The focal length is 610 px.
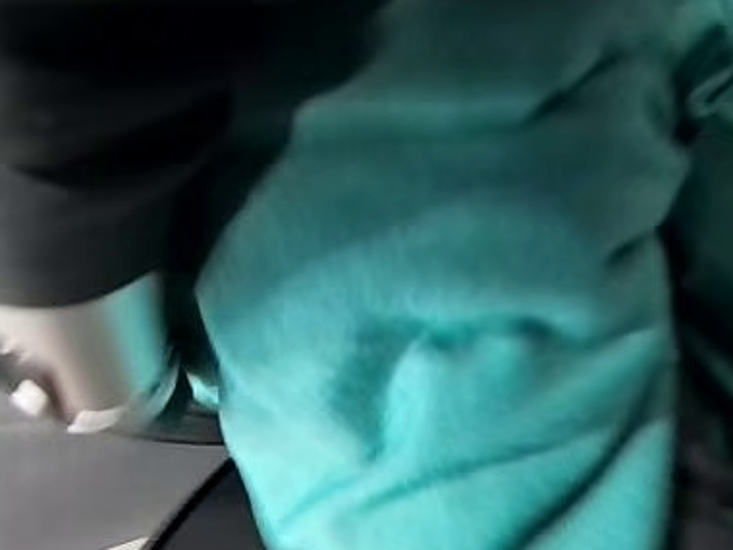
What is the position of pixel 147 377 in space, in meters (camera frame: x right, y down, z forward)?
(-0.028, 0.013, 0.082)

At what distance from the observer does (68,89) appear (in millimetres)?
51

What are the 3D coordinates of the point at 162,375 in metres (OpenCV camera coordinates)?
(-0.027, 0.013, 0.083)

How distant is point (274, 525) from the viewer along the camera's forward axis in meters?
0.077

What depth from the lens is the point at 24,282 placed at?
7.5 centimetres

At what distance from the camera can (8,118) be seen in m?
0.052

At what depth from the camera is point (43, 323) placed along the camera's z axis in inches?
3.12

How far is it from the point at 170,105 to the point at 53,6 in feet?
0.040

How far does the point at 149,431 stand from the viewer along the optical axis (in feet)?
0.296

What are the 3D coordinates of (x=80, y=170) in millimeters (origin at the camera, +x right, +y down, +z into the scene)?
(-25, -9, 57)

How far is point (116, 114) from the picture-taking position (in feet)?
0.178

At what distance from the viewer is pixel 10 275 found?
7.7 centimetres

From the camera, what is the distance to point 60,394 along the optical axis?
0.303 ft
